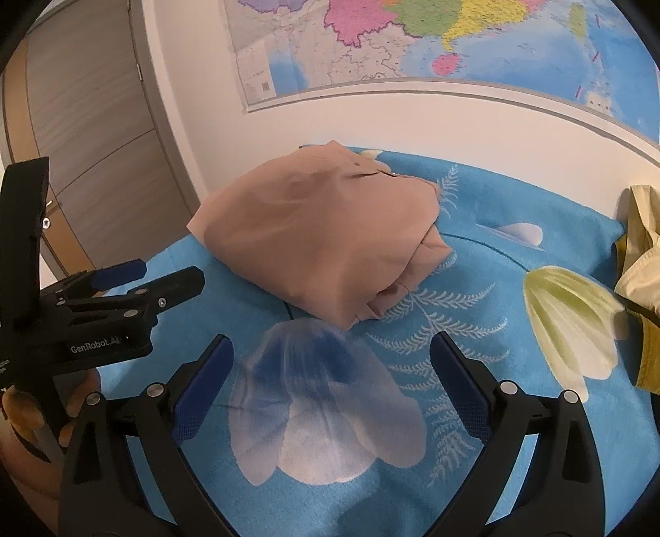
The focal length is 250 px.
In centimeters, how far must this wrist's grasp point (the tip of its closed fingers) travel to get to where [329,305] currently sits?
5.2

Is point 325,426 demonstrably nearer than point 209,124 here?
Yes

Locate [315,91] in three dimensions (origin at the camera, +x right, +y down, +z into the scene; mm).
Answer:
(-22, -310, 368)

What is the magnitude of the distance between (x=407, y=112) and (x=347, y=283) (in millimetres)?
266

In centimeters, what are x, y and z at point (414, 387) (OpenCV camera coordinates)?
(5.7, 7.7, 14.9)

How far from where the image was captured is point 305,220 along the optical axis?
209mm

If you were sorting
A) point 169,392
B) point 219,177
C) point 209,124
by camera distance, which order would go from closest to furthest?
point 169,392 → point 209,124 → point 219,177

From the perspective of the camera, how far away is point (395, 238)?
191mm

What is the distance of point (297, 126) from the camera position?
17.92 inches

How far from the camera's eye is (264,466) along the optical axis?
12.4 cm

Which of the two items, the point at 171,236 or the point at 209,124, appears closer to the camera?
the point at 209,124

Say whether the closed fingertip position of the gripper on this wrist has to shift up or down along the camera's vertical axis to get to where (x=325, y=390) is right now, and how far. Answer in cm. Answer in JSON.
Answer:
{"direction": "down", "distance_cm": 4.4}

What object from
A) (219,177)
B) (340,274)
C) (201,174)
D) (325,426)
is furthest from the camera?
(201,174)

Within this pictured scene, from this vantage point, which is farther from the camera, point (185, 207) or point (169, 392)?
point (185, 207)

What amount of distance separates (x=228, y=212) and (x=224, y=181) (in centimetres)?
75.7

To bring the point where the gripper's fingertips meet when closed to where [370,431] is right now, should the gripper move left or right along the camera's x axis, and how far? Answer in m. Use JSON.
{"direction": "right", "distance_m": 0.025}

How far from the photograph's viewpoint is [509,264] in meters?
0.199

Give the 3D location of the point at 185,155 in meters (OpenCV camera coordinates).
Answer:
(-0.703, -0.564, 1.035)

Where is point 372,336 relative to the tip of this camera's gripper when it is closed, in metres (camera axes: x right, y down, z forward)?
(0.032, 0.013, 0.054)

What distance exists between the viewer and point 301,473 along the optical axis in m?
0.118

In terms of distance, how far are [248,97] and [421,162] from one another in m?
0.462

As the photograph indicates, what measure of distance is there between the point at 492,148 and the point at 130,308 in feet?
1.191

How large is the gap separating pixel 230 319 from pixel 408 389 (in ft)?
0.535

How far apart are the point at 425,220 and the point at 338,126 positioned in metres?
0.285

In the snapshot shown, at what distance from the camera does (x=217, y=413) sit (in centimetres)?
15.5

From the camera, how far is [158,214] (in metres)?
1.036

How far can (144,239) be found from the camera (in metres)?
1.018
